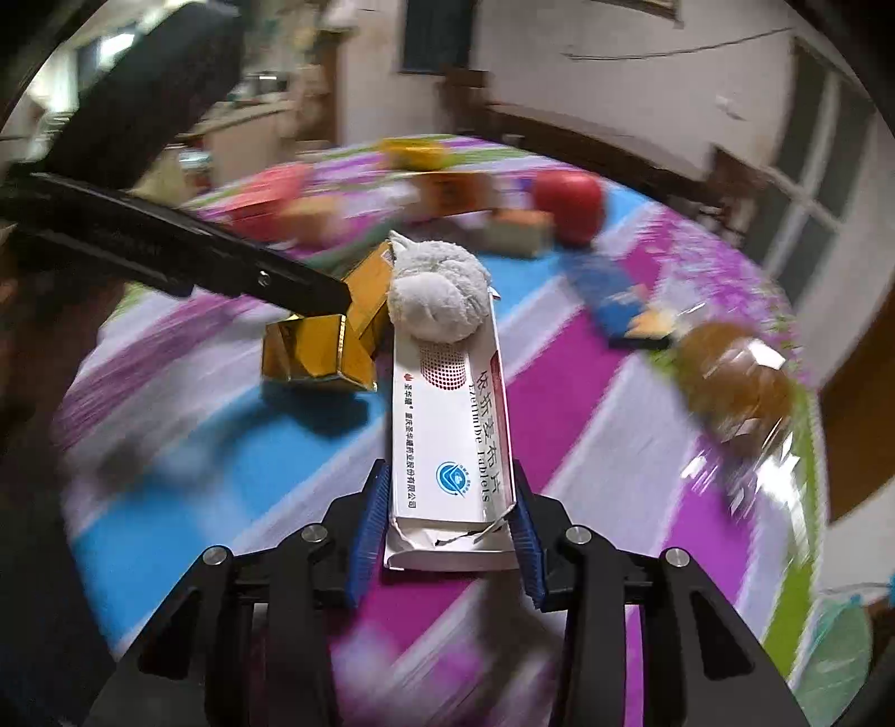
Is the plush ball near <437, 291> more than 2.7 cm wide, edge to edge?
yes
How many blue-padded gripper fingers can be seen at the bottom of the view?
Two
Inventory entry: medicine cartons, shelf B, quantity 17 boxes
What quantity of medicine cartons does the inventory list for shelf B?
The inventory lists 17 boxes.
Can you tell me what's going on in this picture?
A black gripper is around a white medicine box with a fluffy white cat-like figure at its far end, on a table scattered with small colourful items.
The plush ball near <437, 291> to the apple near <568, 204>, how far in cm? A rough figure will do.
17 cm
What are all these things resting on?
A table with a colourful striped cloth
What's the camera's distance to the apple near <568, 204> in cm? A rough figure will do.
23 cm
